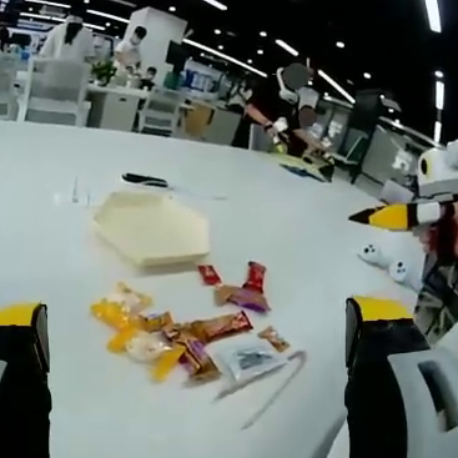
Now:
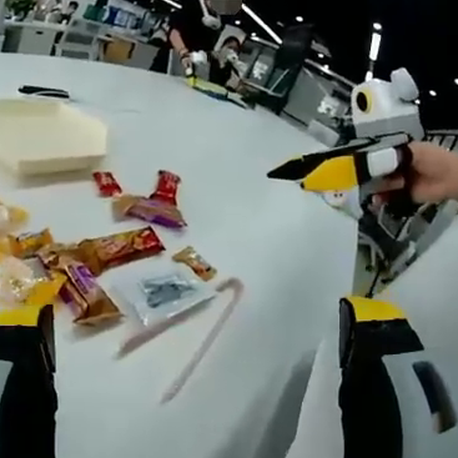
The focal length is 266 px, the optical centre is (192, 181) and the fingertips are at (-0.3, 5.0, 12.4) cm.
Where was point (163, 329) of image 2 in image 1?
[248, 383]
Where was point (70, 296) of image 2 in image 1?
[187, 360]
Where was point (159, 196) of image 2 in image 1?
[249, 286]
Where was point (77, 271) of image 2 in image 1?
[193, 344]
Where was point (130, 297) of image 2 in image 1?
[228, 362]
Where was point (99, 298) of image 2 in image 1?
[207, 362]
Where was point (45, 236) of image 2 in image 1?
[167, 317]
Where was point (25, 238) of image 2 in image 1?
[152, 318]
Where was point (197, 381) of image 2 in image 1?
[267, 418]
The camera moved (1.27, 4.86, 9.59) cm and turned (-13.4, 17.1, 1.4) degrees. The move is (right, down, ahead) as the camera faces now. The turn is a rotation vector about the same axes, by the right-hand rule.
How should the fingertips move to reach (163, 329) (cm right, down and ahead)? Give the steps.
Same point in image 1: (248, 383)
Lens distortion: too large to triangulate
Depth by eye: about 18.5 cm
Right of the camera: about -2.3 cm
Down from the camera: about 11.7 cm
Offset = (right, down, depth) - fingertips = (-2.3, 11.7, 18.5) - (-0.3, 5.0, 12.4) = (-2.0, 6.7, 6.1) cm
Would the fingertips close on that exact spot? no
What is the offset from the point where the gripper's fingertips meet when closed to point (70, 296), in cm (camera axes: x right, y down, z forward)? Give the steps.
Same point in image 1: (187, 360)
Lens distortion: too large to triangulate
Depth by eye: about 16.5 cm
Right of the camera: about -8.8 cm
Down from the camera: about 8.4 cm
Offset = (right, down, depth) - fingertips = (-8.8, 8.4, 16.5) - (-0.3, 5.0, 12.4) = (-8.5, 3.4, 4.1) cm
Would the fingertips close on that exact spot? no
